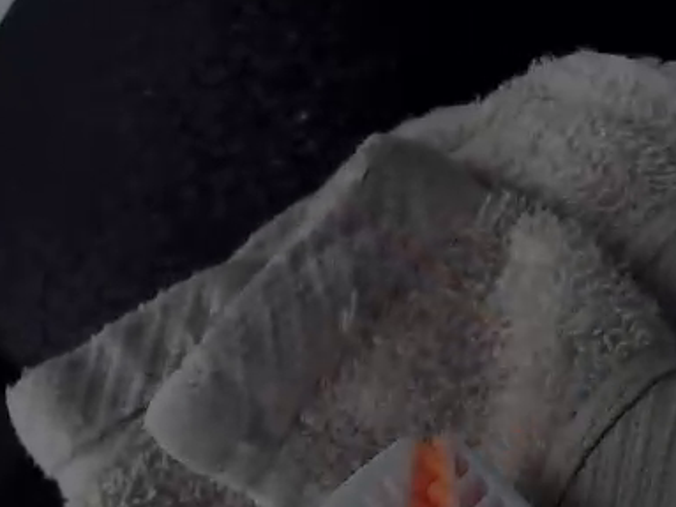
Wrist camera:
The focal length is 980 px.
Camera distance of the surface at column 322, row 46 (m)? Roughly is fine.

0.25

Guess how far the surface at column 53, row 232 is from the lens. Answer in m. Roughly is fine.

0.33

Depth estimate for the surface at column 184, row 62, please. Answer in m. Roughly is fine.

0.30

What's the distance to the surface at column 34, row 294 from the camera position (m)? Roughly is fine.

0.32

